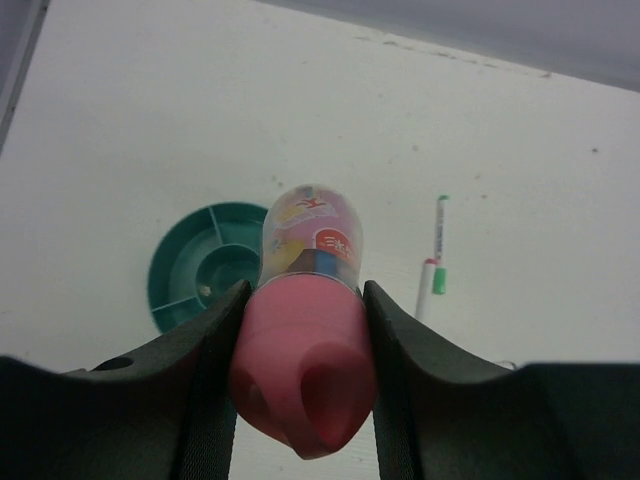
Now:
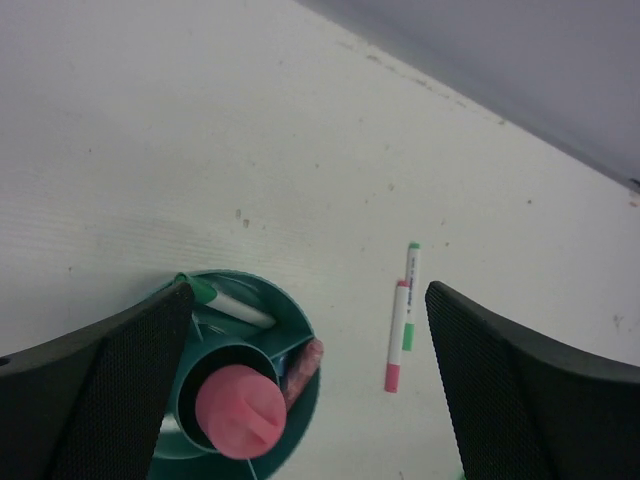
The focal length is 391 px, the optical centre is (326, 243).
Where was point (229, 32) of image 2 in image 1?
[263, 48]
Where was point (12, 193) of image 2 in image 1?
[125, 174]
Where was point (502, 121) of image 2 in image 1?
[547, 74]
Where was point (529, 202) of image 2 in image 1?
[594, 151]
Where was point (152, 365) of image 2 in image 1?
on the gripper
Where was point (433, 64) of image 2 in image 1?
[456, 36]
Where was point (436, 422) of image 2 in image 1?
hidden
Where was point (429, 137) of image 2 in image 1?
[455, 100]
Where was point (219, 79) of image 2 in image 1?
[256, 83]
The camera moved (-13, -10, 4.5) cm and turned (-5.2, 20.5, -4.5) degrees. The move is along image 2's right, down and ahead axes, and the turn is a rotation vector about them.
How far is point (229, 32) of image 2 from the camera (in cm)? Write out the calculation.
Same point in image 1: (263, 48)
Lens distortion: small
With the camera's turn undone = (263, 48) rotated by (5.2, -20.5, 4.5) degrees = (116, -40)
Parallax in x = 116 - 229 = -113 px
Pixels from centre = 116 - 326 = -210 px
Depth = (focal length × move right - pixels from centre × move ahead) / parallax = (391 × (-13) - (-210) × 4.5) / (-113) = (-5083 - (-945)) / (-113) = -4138 / (-113) = 36.6 cm
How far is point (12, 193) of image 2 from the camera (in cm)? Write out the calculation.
Same point in image 1: (125, 174)
Lens distortion: small
With the camera's turn undone = (125, 174) rotated by (5.2, -20.5, 4.5) degrees = (-103, 79)
Parallax in x = -103 - 12 = -115 px
Pixels from centre = -103 - 326 = -429 px
Depth = (focal length × move right - pixels from centre × move ahead) / parallax = (391 × (-13) - (-429) × 4.5) / (-115) = (-5083 - (-1930.5)) / (-115) = -3152.5 / (-115) = 27.4 cm
